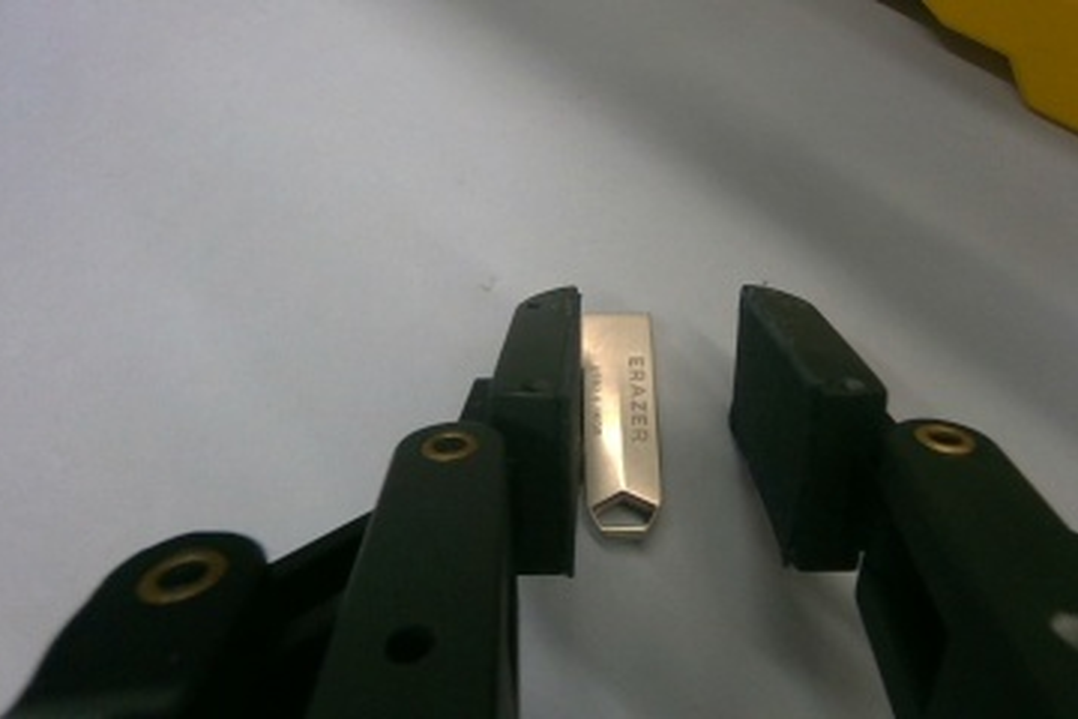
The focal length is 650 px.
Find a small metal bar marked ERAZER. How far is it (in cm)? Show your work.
Pixel: (624, 429)
Edge pixels: (619, 315), (624, 536)
Apparent size = sqrt((624 - 619)**2 + (536 - 315)**2) = 221 px
True size ~ 3.8 cm
Distance = focal length * true size / apparent size = 650 * 3.8 / 221 = 11.2 cm
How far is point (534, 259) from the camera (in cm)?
12.5
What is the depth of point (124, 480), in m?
0.105
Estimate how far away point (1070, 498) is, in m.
0.103
